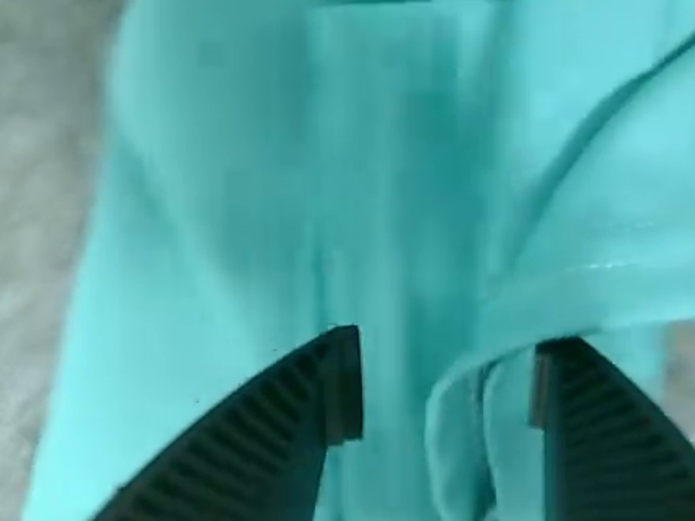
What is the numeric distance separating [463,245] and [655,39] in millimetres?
47

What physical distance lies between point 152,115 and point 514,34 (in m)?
0.065

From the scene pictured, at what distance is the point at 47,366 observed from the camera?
18.1 centimetres

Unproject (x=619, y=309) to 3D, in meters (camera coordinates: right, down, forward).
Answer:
(0.044, 0.008, 0.115)

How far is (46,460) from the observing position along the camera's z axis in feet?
0.581

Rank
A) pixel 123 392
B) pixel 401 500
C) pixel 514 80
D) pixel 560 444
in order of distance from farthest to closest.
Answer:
pixel 123 392 > pixel 401 500 > pixel 514 80 > pixel 560 444

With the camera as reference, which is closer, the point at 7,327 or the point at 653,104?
the point at 653,104

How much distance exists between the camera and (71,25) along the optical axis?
0.156 m

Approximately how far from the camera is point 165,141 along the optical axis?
134mm

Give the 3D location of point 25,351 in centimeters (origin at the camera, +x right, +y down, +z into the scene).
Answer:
(-7.6, 2.1, 18.0)

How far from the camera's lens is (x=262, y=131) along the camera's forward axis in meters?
0.131

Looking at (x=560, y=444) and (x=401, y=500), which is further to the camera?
(x=401, y=500)

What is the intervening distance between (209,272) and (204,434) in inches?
1.86

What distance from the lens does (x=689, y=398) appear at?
0.155 metres

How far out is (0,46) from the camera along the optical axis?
16.0 cm

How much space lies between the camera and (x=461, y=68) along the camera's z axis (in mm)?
123

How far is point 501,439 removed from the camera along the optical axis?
0.135 m

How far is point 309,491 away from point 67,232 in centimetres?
9.3

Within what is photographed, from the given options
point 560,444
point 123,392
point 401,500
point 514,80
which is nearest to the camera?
point 560,444

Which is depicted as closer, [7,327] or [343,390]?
[343,390]

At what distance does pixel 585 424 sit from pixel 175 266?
8.5 cm

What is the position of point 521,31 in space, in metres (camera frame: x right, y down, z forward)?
(0.028, -0.037, 0.116)

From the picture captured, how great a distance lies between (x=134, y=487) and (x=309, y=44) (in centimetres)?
7.4
